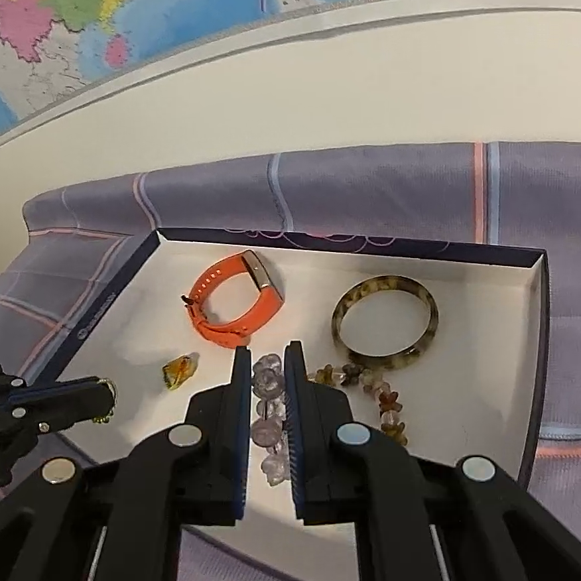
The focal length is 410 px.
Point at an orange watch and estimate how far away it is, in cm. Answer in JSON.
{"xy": [234, 333], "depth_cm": 24.4}
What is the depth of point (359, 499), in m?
0.064
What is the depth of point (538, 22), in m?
0.176
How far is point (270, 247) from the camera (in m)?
0.284
